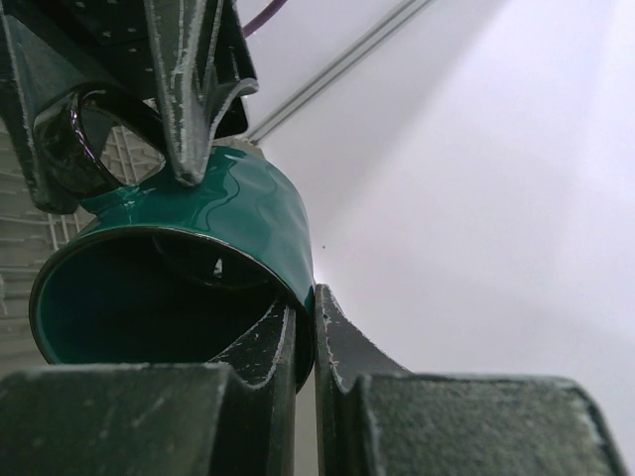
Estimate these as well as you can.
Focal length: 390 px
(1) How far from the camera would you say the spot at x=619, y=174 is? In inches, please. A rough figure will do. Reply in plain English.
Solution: The spot at x=619, y=174 appears at a camera distance of 24 in.
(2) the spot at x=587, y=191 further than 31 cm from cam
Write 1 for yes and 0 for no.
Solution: 1
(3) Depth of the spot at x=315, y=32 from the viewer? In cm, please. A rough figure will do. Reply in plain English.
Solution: In camera coordinates, the spot at x=315, y=32 has a depth of 78 cm.
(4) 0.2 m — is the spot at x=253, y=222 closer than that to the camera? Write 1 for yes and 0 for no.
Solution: 1
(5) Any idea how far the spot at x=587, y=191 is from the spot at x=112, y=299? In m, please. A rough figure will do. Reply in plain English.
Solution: The Euclidean distance from the spot at x=587, y=191 to the spot at x=112, y=299 measures 0.72 m.
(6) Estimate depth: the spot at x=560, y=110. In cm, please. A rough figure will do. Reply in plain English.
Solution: The spot at x=560, y=110 sits 66 cm from the camera.
